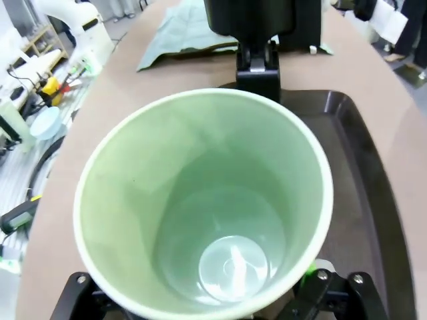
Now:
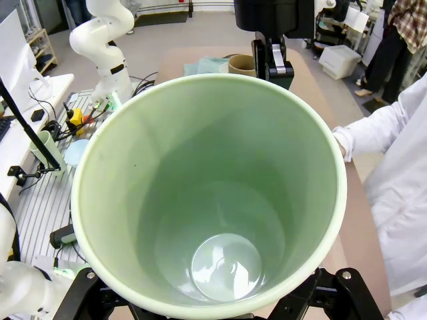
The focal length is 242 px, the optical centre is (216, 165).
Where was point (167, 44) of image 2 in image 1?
hidden
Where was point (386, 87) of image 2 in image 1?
[416, 51]
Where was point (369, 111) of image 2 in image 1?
[402, 77]
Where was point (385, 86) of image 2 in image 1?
[415, 51]
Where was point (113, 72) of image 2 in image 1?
[85, 28]
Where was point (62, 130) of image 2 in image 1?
[37, 103]
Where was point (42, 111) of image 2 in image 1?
[21, 87]
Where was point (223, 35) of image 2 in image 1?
hidden
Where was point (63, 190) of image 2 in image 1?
[27, 167]
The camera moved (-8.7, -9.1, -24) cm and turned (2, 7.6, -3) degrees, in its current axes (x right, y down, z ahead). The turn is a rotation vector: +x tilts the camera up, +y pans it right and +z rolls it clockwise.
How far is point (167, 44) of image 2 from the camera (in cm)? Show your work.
In image 1: hidden, so can't triangulate
Estimated depth: about 282.7 cm
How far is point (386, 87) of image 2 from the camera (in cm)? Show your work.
In image 1: (416, 51)
Lens distortion: too large to triangulate
Estimated depth: about 198.3 cm
